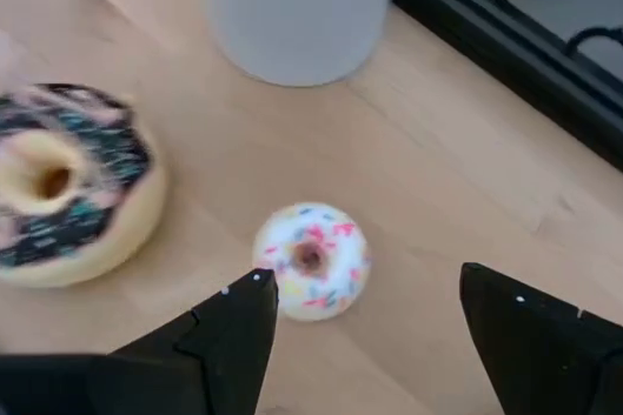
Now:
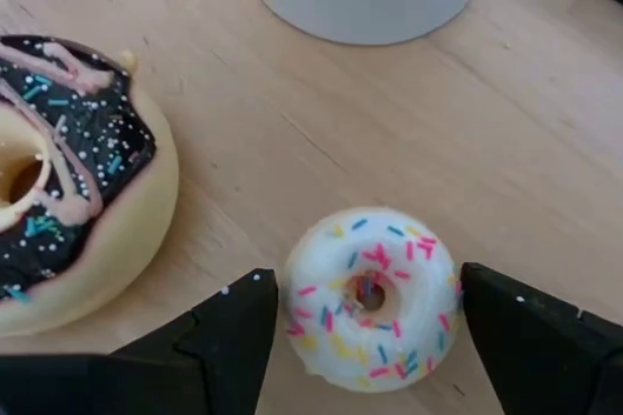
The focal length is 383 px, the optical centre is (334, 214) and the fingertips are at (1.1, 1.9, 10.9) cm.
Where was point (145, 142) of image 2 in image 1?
[148, 156]
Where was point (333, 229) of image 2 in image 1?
[286, 215]
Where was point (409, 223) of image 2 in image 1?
[336, 213]
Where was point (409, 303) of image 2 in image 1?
[333, 262]
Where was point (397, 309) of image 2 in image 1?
[325, 265]
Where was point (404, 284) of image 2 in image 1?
[331, 250]
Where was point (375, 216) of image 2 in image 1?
[313, 208]
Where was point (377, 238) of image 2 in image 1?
[314, 222]
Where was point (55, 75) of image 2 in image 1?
[84, 112]
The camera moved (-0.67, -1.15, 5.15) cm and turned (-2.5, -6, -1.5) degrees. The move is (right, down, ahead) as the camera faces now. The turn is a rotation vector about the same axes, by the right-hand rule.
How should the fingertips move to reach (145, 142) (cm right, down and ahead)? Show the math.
Match in image 1: (148, 156)
Lens distortion: small
Without the rotation = (148, 156) rotated by (2.5, 6, 1.5) degrees = (196, 137)
Disparity in x = 196 - 145 = 51 px
Pixels from centre = 196 - 334 = -138 px
Depth = (focal length × move right - pixels from centre × move ahead) / disparity = (383 × (-0.67) - (-138) × 5.15) / 51 = (-256.61 - (-710.7)) / 51 = 454.09 / 51 = 8.9 cm
Right of the camera = (x - centre x) × depth / focal length = (145 - 334) × 8.9 / 383 = -4.4 cm
Down from the camera = (y - centre y) × depth / focal length = (142 - 214) × 8.9 / 383 = -1.7 cm
From the fingertips = (right, down, depth) - fingertips = (-4.4, -1.7, 8.9) - (1.1, 1.9, 10.9) = (-5.5, -3.6, -2.0) cm
Is that point where the fingertips would close? no
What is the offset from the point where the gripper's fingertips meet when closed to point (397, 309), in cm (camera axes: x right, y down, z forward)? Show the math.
Match in image 1: (325, 265)
Lens distortion: small
Without the rotation = (325, 265) rotated by (2.5, 6, 1.5) degrees = (364, 248)
Disparity in y = 248 - 309 = -61 px
Pixels from centre = 248 - 214 = 34 px
Depth = (focal length × move down - pixels from centre × move ahead) / disparity = (383 × (-1.15) - 34 × 5.15) / (-61) = (-440.45 - 175.1) / (-61) = -615.55 / (-61) = 10.1 cm
Right of the camera = (x - centre x) × depth / focal length = (397 - 334) × 10.1 / 383 = 1.7 cm
Down from the camera = (y - centre y) × depth / focal length = (309 - 214) × 10.1 / 383 = 2.5 cm
From the fingertips = (right, down, depth) - fingertips = (1.7, 2.5, 10.1) - (1.1, 1.9, 10.9) = (0.6, 0.6, -0.8) cm
Is that point where the fingertips would close? yes
